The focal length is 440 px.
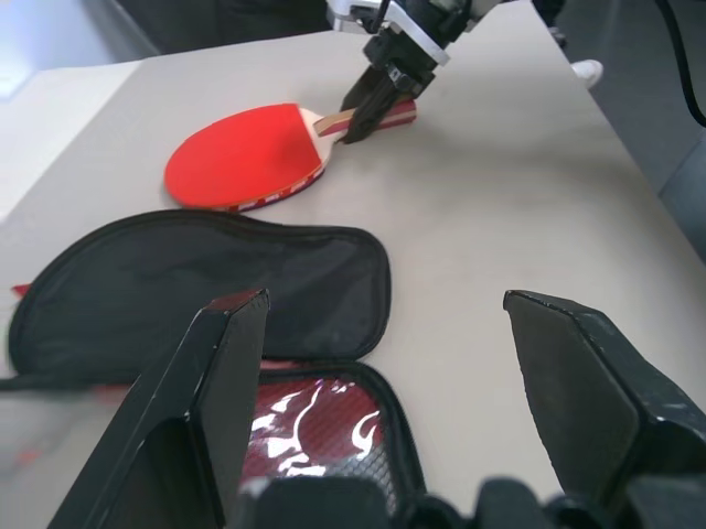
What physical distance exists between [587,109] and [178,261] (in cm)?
38.8

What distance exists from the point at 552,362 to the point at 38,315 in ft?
1.275

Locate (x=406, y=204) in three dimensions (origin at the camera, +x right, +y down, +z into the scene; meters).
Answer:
(0.044, -0.051, 0.357)

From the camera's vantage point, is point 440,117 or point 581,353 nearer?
point 581,353

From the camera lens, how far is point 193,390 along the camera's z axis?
0.062 meters

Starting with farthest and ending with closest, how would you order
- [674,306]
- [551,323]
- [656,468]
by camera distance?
[674,306] > [551,323] > [656,468]

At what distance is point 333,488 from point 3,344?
0.408 meters

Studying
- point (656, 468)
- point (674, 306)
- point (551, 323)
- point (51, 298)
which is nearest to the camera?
point (656, 468)

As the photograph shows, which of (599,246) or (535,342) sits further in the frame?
(599,246)

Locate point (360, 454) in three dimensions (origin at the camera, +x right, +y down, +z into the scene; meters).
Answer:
(0.004, 0.101, 0.233)

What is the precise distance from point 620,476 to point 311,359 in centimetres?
22.1

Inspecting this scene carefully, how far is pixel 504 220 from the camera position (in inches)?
12.75

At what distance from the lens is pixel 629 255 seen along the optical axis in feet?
0.928

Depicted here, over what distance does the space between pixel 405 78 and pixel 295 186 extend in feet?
0.433

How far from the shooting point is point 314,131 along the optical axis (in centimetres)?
43.1

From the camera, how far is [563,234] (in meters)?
0.305

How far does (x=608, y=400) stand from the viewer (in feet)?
0.213

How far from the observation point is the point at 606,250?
289 millimetres

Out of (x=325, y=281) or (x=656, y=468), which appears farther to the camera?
(x=325, y=281)

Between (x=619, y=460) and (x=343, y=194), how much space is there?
336 mm

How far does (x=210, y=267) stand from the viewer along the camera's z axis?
0.349 metres

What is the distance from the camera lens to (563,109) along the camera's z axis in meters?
0.399

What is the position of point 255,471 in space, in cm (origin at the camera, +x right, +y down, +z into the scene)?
(-5.4, 11.4, 24.0)
